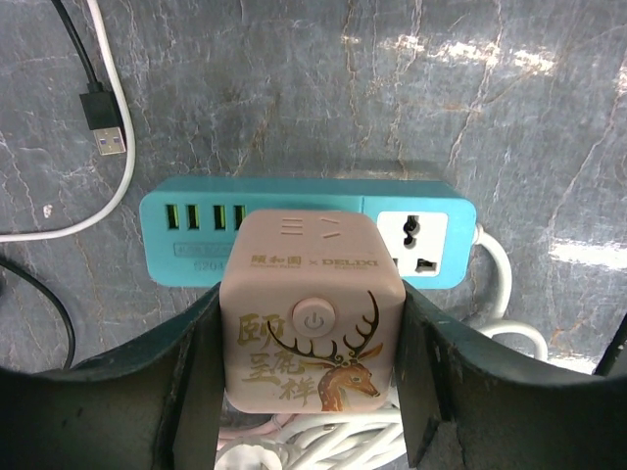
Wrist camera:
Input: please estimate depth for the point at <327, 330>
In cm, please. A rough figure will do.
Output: about 12 centimetres
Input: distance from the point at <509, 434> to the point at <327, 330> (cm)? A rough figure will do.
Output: about 7 centimetres
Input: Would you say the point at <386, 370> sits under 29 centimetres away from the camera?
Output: yes
